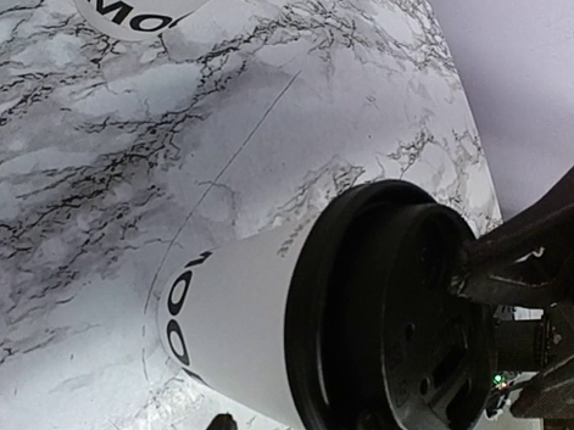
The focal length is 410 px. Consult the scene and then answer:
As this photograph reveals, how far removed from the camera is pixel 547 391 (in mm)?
72

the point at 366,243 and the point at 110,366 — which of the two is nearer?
the point at 366,243

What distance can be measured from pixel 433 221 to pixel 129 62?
159mm

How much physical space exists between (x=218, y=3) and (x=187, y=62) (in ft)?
0.177

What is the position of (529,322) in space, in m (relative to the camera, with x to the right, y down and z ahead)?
(0.277, 0.122, 0.404)

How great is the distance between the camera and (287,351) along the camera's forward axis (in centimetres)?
9.6

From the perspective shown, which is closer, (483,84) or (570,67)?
(570,67)

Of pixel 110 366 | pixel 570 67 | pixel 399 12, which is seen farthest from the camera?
pixel 570 67

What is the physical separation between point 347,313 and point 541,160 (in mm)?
562

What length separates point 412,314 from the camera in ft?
0.327

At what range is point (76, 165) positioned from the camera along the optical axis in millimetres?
160

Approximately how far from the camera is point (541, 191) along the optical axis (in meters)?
0.533

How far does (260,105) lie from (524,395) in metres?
0.207

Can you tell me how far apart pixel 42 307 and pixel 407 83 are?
0.364 meters

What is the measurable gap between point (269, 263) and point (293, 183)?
13.8 centimetres

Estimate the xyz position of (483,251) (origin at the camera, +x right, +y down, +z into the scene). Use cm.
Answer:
(5.3, 1.0, 10.2)

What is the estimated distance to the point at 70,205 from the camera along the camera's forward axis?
0.156m

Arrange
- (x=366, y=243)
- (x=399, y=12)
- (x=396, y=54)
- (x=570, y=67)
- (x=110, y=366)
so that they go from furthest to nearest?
1. (x=570, y=67)
2. (x=399, y=12)
3. (x=396, y=54)
4. (x=110, y=366)
5. (x=366, y=243)

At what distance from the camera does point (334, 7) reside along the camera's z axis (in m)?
0.315

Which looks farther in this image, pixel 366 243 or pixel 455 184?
pixel 455 184

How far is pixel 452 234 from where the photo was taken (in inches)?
4.42

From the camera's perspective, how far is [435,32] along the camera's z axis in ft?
1.556

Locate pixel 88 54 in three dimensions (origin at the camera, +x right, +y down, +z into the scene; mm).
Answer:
(-94, -76, 169)
